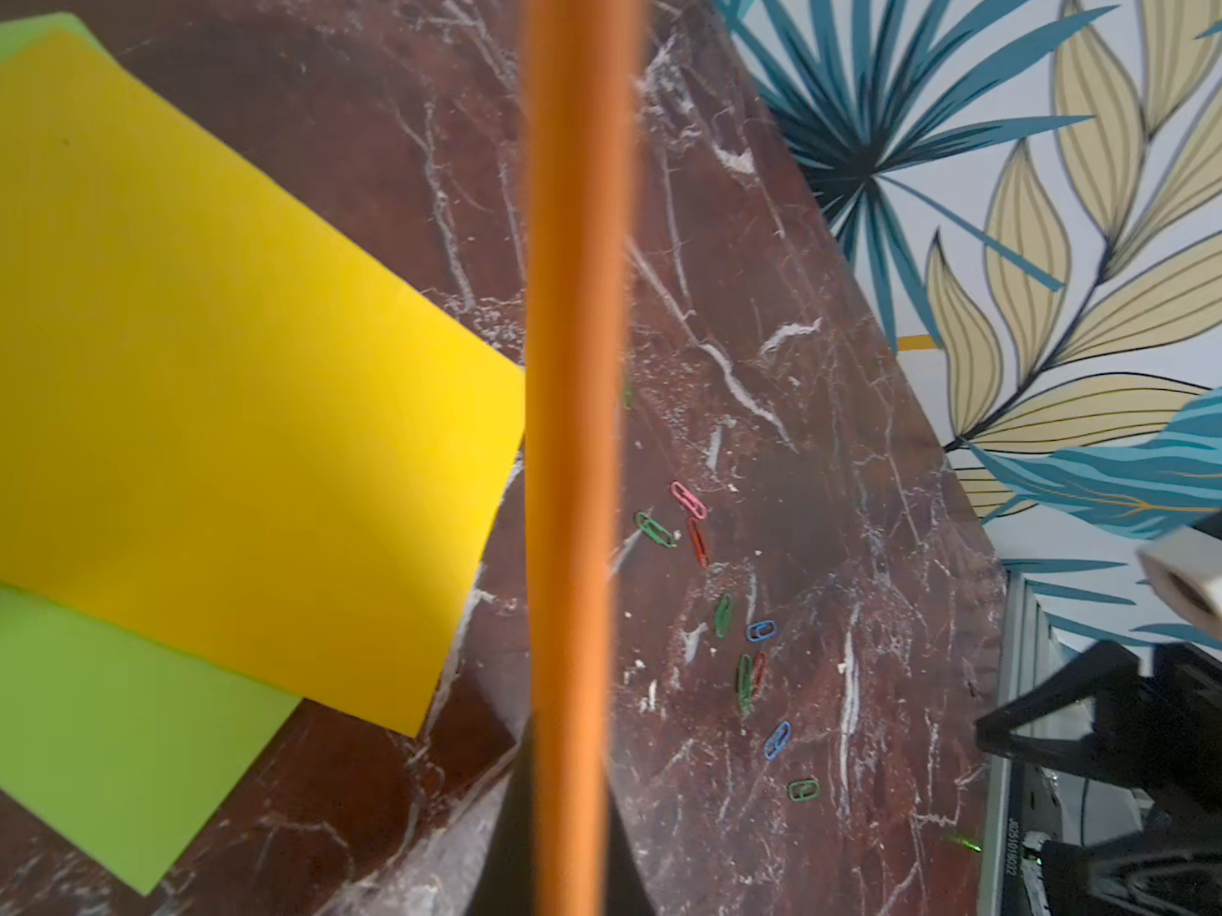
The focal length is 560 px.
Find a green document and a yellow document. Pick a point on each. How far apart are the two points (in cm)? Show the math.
Green document: at (102, 726), depth ≈ 14.9 cm
Yellow document: at (97, 375), depth ≈ 16.9 cm
Offset in the image plane ≈ 9.0 cm
Depth offset = 16.9 − 14.9 = 2.0 cm
Distance = √(offset in the image plane² + depth offset²) = √(9.0² + 2.0²) = 9.2 cm
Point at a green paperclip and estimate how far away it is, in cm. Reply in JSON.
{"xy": [648, 524], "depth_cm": 29.8}
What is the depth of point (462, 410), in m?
0.246
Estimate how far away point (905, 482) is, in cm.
52.5
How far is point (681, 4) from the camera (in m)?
0.519
